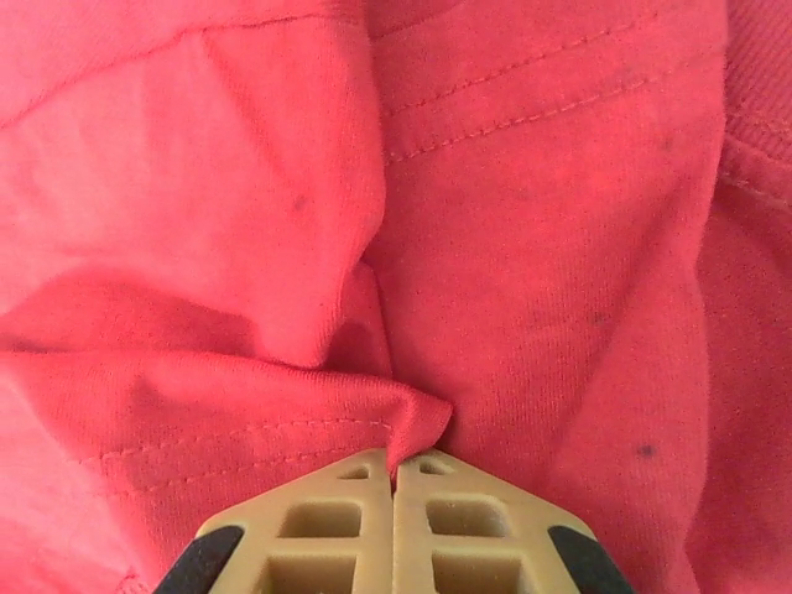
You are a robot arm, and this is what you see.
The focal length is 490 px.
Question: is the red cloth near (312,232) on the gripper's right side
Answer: no

